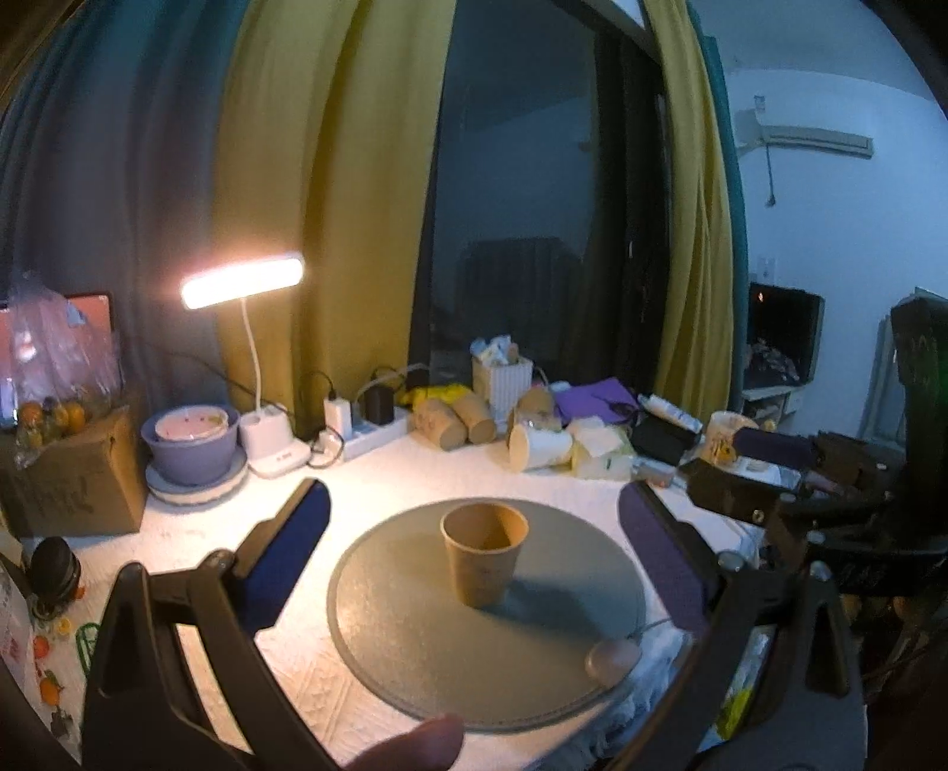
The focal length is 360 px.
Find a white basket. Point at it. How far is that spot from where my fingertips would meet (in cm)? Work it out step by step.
Where the fingertips would meet: at (470, 483), depth ≈ 13.1 cm
White basket: at (502, 386), depth ≈ 73.2 cm
Ahead = object depth - fingertip depth = 73.2 - 13.1 = 60.1 cm
Right of the fingertips ≈ 6.2 cm
Down from the fingertips ≈ -3.7 cm
Straight-line distance = sqrt(ahead^2 + right^2 + down^2) = sqrt(60.1^2 + 6.2^2 + (-3.7)^2) = 60.5 cm
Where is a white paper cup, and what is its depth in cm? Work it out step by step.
Location: (534, 448)
Edges: (509, 446), (570, 456)
Apparent size = sqrt((570 - 509)^2 + (456 - 446)^2) = 62 px
True size ≈ 10.1 cm
Depth = focal length * true size / apparent size = 360 * 10.1 / 62 = 58.6 cm
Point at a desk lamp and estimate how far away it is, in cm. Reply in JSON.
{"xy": [268, 440], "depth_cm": 52.6}
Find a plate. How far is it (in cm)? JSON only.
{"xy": [195, 421], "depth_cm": 46.3}
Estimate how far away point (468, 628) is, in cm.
28.7
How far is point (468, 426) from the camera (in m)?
0.655
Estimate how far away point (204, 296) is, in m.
0.333
